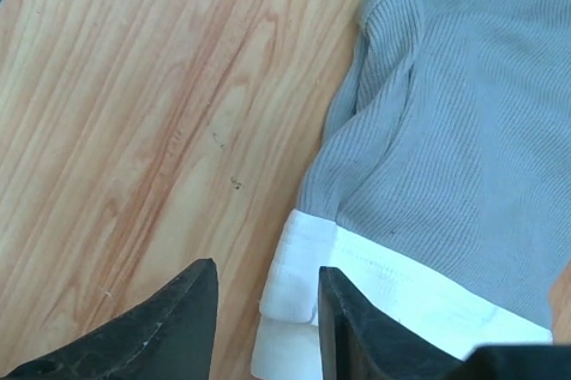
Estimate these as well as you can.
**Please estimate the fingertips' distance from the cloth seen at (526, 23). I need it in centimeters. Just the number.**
15.2

